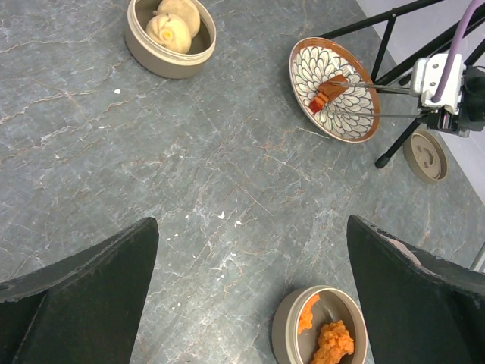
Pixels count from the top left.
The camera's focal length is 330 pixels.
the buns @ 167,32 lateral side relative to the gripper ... left
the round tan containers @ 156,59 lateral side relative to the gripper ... left
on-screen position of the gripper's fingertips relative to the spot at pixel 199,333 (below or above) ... above
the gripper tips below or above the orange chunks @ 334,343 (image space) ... above
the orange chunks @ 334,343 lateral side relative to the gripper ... right
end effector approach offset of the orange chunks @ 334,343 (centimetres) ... 2.3
